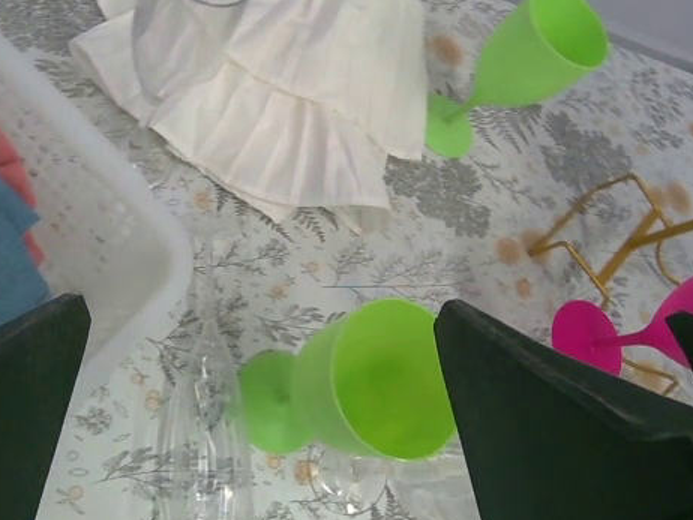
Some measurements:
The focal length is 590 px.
### Direction check: does moving the white perforated plastic basket at (117,249) to the lime green goblet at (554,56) mean going left or right in the image?
Right

### Which way across the photo must the white cloth at (317,93) be dragged so that it reaches the lime green goblet? Answer right or left.
Right

### Moving forward 50 centimeters, would the gripper's fingertips stop short of the lime green goblet? Answer yes or no.
No

### Moving the white perforated plastic basket at (117,249) toward the white cloth at (317,93): up or down, as seen in the picture?
Up

### If the robot picked up the lime green goblet and carried it over to the white perforated plastic basket at (117,249), would it move up or down in the image?
Down

